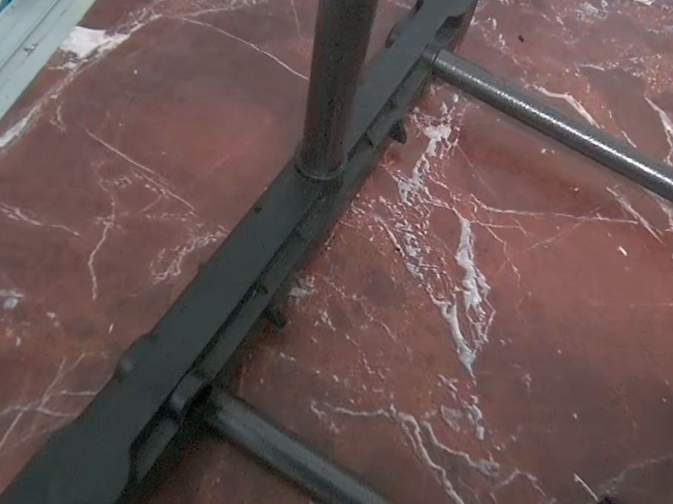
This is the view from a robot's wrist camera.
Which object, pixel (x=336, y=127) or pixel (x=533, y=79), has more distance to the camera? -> The more distant is pixel (x=533, y=79).
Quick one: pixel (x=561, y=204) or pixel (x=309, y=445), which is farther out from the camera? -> Pixel (x=561, y=204), I'd say.
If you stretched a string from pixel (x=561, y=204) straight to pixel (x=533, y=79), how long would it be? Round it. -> Around 8cm, point to point.
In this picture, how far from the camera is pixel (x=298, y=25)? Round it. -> Somewhere near 27cm.
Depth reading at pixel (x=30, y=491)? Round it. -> The camera is 13cm from pixel (x=30, y=491).
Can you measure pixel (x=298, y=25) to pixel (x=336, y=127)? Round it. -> Straight line: 13cm.
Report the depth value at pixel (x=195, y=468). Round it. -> Pixel (x=195, y=468) sits about 17cm away.
